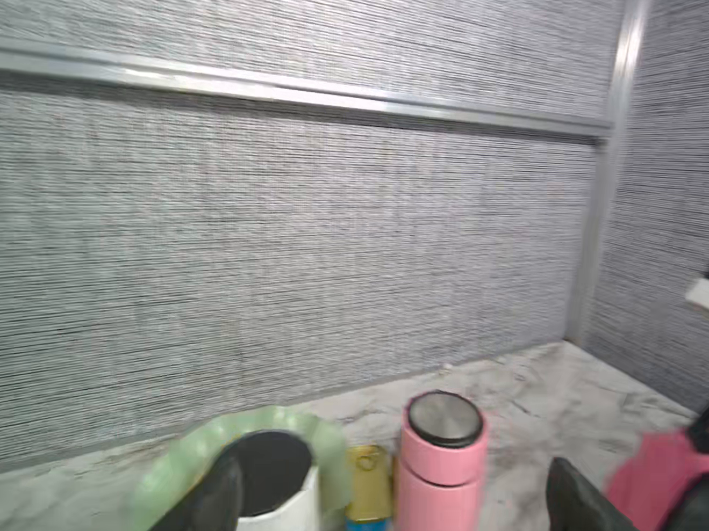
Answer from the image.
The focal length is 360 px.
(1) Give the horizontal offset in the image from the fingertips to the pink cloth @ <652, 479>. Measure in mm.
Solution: The lateral offset of the pink cloth @ <652, 479> from the gripper fingertips is 193 millimetres right.
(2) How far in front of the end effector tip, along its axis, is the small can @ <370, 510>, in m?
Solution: The gripper's remaining advance to be level with the small can @ <370, 510> is 0.170 metres.
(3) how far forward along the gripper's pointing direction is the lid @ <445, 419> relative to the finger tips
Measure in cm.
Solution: The fingertips would draw even with the lid @ <445, 419> after a forward move of 12.5 centimetres.
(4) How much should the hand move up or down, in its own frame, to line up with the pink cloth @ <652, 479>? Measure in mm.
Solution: The gripper's vertical error to the pink cloth @ <652, 479>, expressed in its own frame, is 157 millimetres down.
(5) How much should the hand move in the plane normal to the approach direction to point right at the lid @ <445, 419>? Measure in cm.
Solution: Aligning the claw with the lid @ <445, 419> in gripper coordinates takes 4.3 centimetres right and 12.0 centimetres down.
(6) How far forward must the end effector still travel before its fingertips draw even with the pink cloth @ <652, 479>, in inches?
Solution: The gripper's remaining advance to be level with the pink cloth @ <652, 479> is 4.2 inches.
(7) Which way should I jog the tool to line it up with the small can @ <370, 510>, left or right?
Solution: To bring the tool in line with the small can @ <370, 510>, nudge it left.
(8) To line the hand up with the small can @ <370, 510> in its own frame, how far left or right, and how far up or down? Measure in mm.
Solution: The in-plane displacement from the gripper axis to the small can @ <370, 510> amounts to 17 millimetres left and 297 millimetres down.
